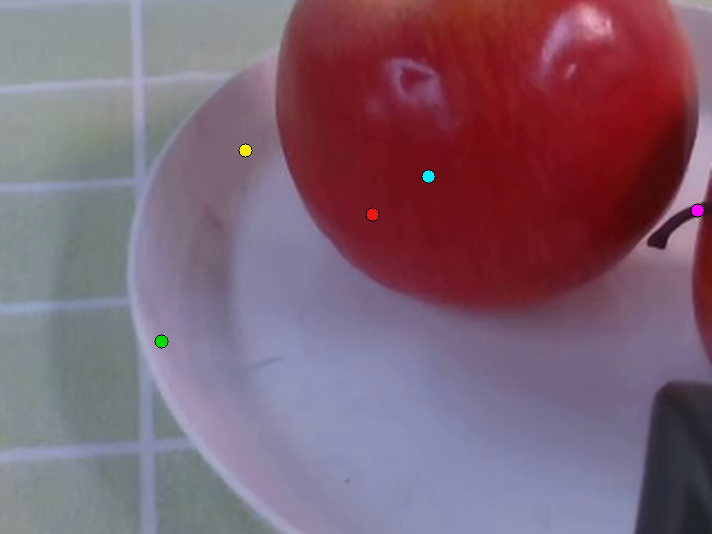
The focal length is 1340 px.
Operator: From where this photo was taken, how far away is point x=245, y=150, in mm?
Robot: 312 millimetres
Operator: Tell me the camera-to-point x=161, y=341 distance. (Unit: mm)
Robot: 258 millimetres
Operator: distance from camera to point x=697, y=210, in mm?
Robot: 246 millimetres
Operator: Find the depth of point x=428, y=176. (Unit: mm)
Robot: 234 millimetres
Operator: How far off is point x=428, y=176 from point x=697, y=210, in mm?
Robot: 50 millimetres
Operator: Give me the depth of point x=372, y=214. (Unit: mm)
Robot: 243 millimetres
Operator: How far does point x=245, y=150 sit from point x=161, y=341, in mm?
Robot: 69 millimetres
